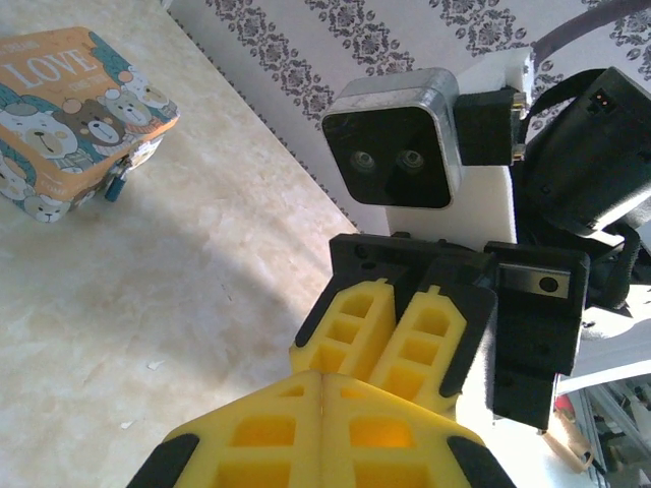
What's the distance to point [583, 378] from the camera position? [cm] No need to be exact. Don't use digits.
thirty-eight centimetres
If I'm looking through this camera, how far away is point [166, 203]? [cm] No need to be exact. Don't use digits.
forty-five centimetres
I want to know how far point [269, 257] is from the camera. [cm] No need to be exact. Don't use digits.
fifty-two centimetres
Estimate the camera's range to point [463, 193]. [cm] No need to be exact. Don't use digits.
fifteen centimetres
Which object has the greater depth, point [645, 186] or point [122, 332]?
point [122, 332]
